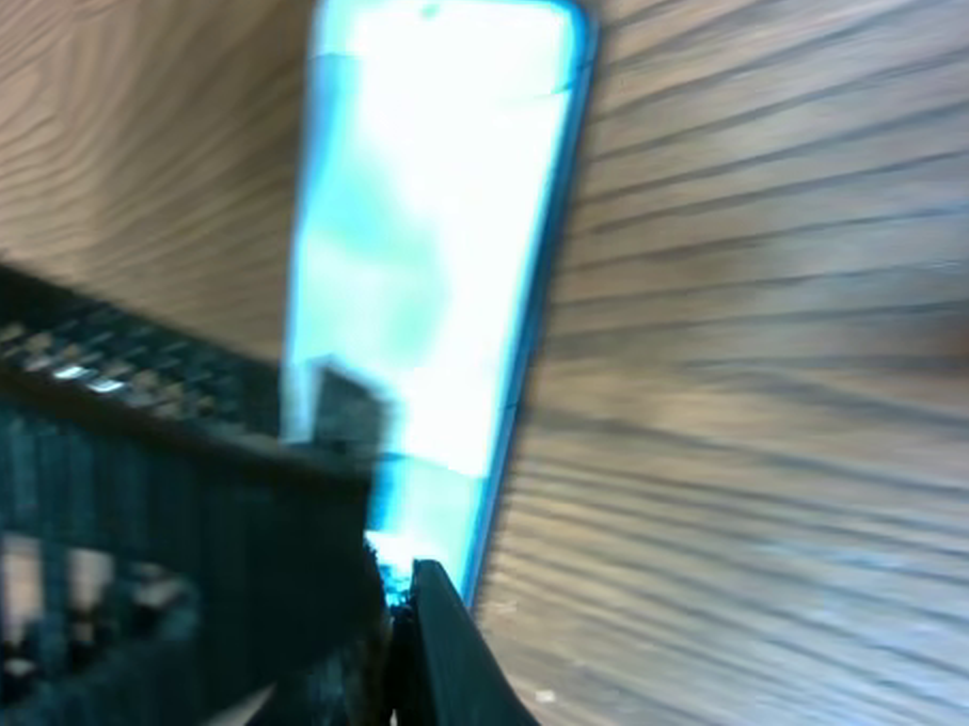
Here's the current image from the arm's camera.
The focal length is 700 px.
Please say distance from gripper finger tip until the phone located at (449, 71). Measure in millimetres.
approx. 111 mm

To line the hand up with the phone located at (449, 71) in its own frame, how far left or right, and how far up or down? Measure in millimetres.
9 mm to the right / 61 mm up

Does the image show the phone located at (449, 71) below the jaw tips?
no

